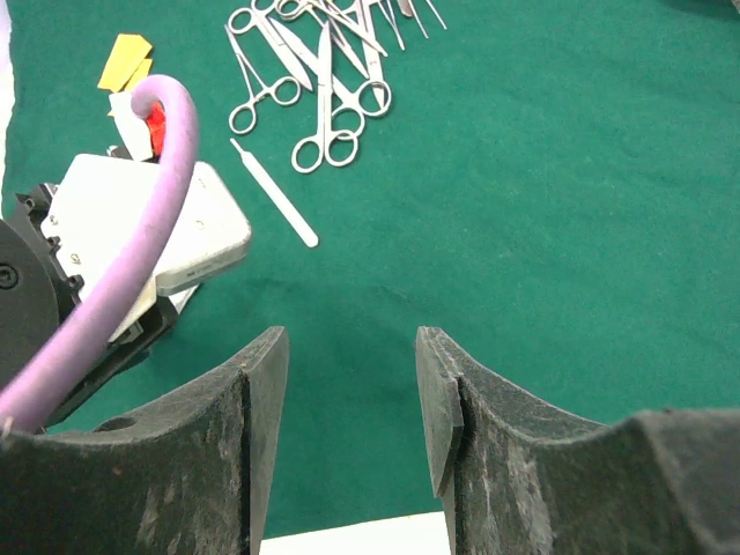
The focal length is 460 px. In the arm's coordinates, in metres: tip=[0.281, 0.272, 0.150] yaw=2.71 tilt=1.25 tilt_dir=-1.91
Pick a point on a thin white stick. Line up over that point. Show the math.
Thin white stick: at (274, 194)
Going straight down, the gripper lands at: (422, 385)
Error right in the image ≈ -0.101 m
Error up in the image ≈ 0.143 m
Image right, in the arm's axes = (cos(yaw), sin(yaw)) = (cos(2.71), sin(2.71)) = (-0.908, 0.418)
Image up, in the arm's axes = (-sin(yaw), cos(yaw)) = (-0.418, -0.908)
Move = error right * image right + error up * image up = -0.101 * (-0.908, 0.418) + 0.143 * (-0.418, -0.908) = (0.032, -0.172) m
Target = tip + move = (0.281, 0.272) + (0.032, -0.172) = (0.313, 0.100) m
Distance to move = sqrt(0.032^2 + (-0.172)^2) = 0.175 m
Lined up already (within 0.02 m)? 0.175 >= 0.02, so no
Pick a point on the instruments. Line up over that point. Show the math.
Instruments: at (330, 69)
Going straight down, the gripper lands at: (422, 385)
Error right in the image ≈ -0.055 m
Error up in the image ≈ 0.239 m
Image right, in the arm's axes = (cos(yaw), sin(yaw)) = (cos(2.71), sin(2.71)) = (-0.908, 0.418)
Image up, in the arm's axes = (-sin(yaw), cos(yaw)) = (-0.418, -0.908)
Move = error right * image right + error up * image up = -0.055 * (-0.908, 0.418) + 0.239 * (-0.418, -0.908) = (-0.050, -0.240) m
Target = tip + move = (0.281, 0.272) + (-0.050, -0.240) = (0.231, 0.032) m
Distance to move = sqrt((-0.050)^2 + (-0.240)^2) = 0.245 m
Lined up already (within 0.02 m)? 0.245 >= 0.02, so no
